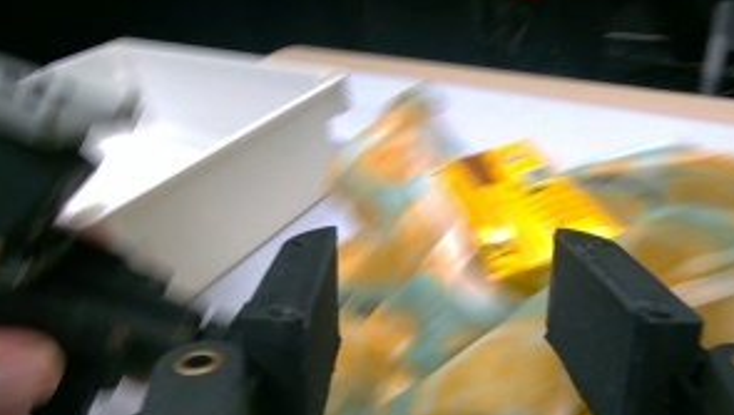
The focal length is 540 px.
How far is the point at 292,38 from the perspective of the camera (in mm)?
1673

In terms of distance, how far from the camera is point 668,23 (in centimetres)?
188.4

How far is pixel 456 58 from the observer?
168.3 cm

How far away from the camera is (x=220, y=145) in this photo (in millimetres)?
300

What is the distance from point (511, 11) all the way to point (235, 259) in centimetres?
186.8

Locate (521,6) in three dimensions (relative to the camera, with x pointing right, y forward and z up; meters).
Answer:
(0.559, 1.952, 0.725)

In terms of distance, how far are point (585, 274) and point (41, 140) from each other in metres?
0.152

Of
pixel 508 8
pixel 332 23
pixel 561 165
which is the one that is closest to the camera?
pixel 561 165

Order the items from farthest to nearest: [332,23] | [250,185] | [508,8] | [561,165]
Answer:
[508,8] > [332,23] > [561,165] > [250,185]

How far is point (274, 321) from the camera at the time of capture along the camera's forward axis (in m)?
0.070

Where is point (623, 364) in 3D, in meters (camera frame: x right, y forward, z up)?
(0.035, 0.070, -0.021)

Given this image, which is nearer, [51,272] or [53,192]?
[53,192]

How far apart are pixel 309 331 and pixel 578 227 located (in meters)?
0.103

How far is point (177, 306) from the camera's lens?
8.27 inches

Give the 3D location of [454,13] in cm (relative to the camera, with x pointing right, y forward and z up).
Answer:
(26.0, 161.3, 57.2)

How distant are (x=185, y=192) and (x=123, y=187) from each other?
0.653 feet

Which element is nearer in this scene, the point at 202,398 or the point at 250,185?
the point at 202,398

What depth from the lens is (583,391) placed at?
82 millimetres

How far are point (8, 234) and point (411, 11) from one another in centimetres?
160.7

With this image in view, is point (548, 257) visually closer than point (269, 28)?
Yes

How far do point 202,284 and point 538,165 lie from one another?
8.62 inches

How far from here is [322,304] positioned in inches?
3.24

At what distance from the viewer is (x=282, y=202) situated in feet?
1.172
